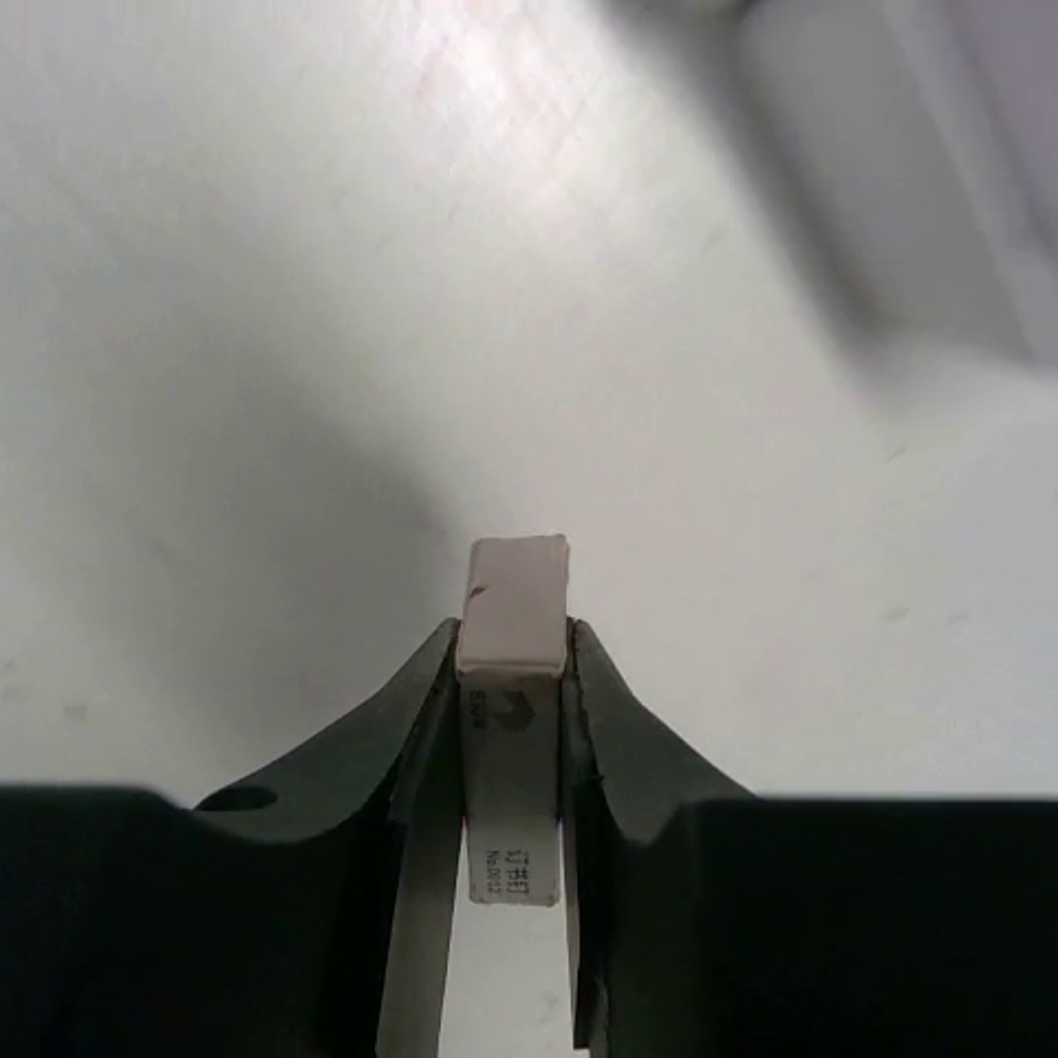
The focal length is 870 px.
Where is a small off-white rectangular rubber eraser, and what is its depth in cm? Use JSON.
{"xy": [512, 649], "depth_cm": 12.0}
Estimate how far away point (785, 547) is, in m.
0.250
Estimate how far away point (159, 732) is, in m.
0.234
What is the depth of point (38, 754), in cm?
23.0
